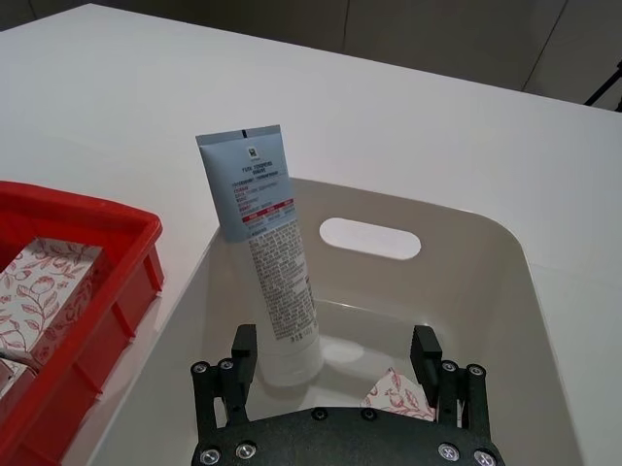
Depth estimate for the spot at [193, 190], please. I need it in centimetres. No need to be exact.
Estimated at 47 centimetres.
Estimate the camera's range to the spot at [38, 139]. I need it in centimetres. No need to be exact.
Close to 51 centimetres.
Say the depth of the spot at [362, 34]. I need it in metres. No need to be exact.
Close to 3.43 metres.
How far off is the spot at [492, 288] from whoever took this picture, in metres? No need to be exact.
I'd estimate 0.29 metres.
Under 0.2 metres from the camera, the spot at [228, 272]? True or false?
False.
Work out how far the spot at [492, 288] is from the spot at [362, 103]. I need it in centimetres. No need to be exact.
Best guess: 45 centimetres.
